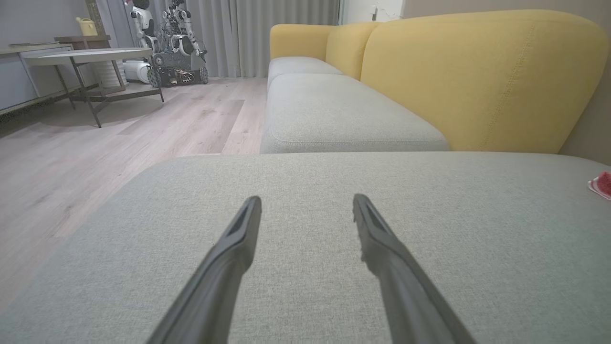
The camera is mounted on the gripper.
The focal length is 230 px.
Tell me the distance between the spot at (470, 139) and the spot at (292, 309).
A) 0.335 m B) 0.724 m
B

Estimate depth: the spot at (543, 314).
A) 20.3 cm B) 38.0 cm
A

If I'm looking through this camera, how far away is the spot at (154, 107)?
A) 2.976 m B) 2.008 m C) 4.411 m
B

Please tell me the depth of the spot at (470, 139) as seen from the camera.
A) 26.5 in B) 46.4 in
A

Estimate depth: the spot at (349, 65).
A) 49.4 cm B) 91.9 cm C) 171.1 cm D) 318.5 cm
C

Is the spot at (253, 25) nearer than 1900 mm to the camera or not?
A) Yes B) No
B

